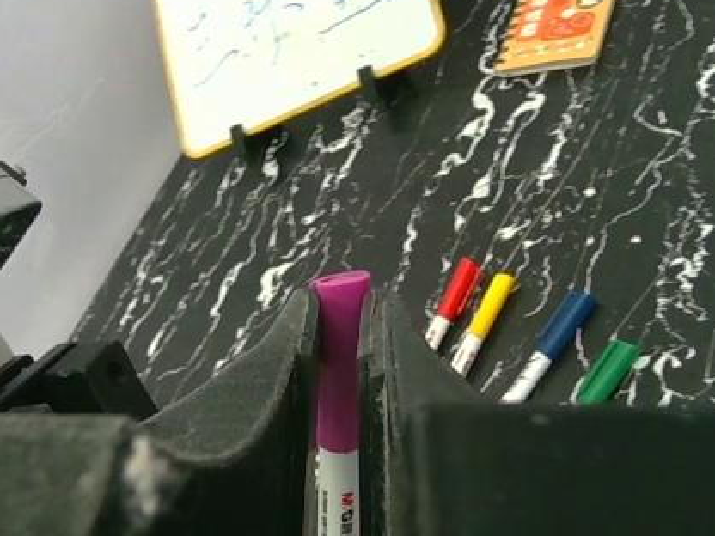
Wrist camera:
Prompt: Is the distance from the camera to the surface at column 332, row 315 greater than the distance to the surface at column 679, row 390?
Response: Nope

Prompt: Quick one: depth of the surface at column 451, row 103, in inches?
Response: Around 20.9 inches

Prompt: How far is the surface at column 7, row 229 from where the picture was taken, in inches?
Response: Around 6.0 inches

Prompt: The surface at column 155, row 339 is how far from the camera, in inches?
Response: Around 23.6 inches

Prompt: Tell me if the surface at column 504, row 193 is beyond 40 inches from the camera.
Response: Nope

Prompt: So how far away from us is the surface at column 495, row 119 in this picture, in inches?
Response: Around 19.3 inches

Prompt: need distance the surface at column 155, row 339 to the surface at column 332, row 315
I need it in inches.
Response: Around 19.3 inches

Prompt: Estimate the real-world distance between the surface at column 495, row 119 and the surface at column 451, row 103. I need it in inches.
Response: Around 2.1 inches

